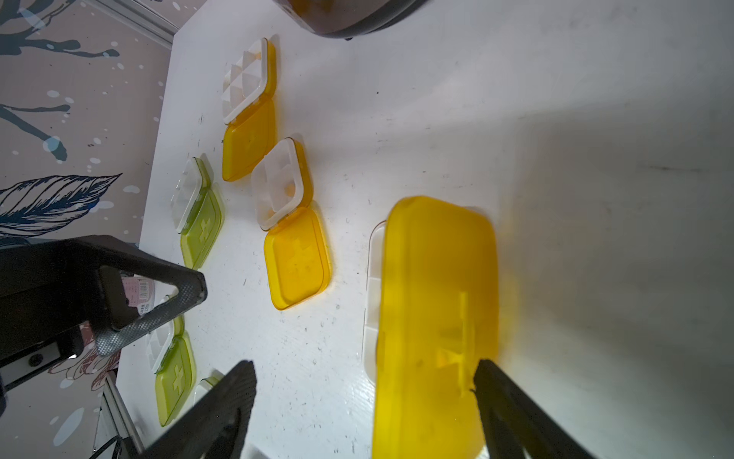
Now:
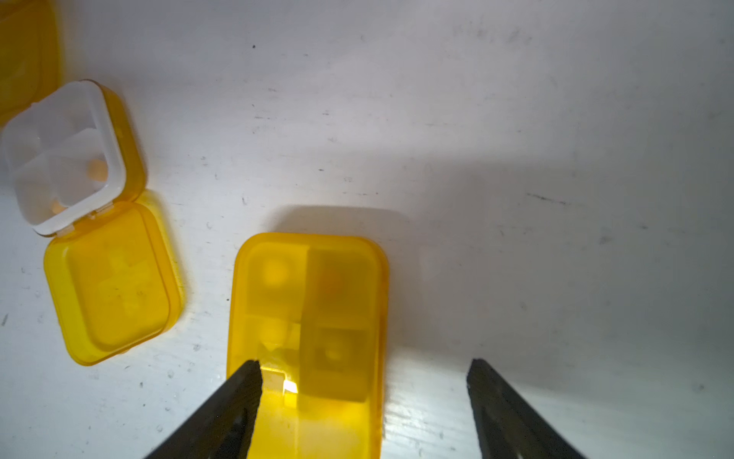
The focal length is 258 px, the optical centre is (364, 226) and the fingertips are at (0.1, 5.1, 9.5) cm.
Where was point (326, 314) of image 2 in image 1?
[424, 273]
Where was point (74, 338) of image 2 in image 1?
[274, 294]
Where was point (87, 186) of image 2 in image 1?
[285, 199]
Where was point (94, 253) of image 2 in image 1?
[286, 241]
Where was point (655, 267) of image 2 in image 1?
out of view
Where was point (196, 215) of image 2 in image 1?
[340, 214]
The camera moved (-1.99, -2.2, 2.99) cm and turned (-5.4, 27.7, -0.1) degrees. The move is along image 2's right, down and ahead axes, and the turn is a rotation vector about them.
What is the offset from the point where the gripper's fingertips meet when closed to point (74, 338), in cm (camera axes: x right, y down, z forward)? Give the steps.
Match in image 1: (274, 294)
Lens distortion: small
With the camera's turn undone = (274, 294) rotated by (5.4, -27.7, 0.1) degrees = (93, 288)
Parallax in y = 288 - 338 = -50 px
Pixels from centre = 288 - 226 = 62 px
Depth = (focal length * move down - pixels from centre * move ahead) / parallax = (258 * (-2.2) - 62 * 2.99) / (-50) = (-567.6 - 185.38) / (-50) = -752.98 / (-50) = 15.1 cm
Right of the camera ~ -17.1 cm
Down from the camera ~ 6.1 cm
Offset = (right, down, depth) - fingertips = (-17.1, 6.1, 15.1) - (0.1, 5.1, 9.5) = (-17.2, 1.0, 5.6) cm
Between the fingers? no
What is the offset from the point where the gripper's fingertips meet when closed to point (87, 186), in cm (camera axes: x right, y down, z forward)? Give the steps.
Match in image 1: (285, 199)
Lens distortion: small
With the camera's turn undone = (285, 199) rotated by (5.4, -27.7, 0.1) degrees = (105, 159)
Parallax in y = 159 - 186 = -27 px
Pixels from centre = 159 - 226 = -67 px
Depth = (focal length * move down - pixels from centre * move ahead) / parallax = (258 * (-2.2) - (-67) * 2.99) / (-27) = (-567.6 - (-200.33)) / (-27) = -367.27 / (-27) = 13.6 cm
Right of the camera = (x - centre x) * depth / focal length = (87 - 364) * 13.6 / 258 = -14.6 cm
Down from the camera = (y - centre y) * depth / focal length = (186 - 226) * 13.6 / 258 = -2.1 cm
Offset = (right, down, depth) - fingertips = (-14.6, -2.1, 13.6) - (0.1, 5.1, 9.5) = (-14.7, -7.2, 4.1) cm
Between the fingers? no
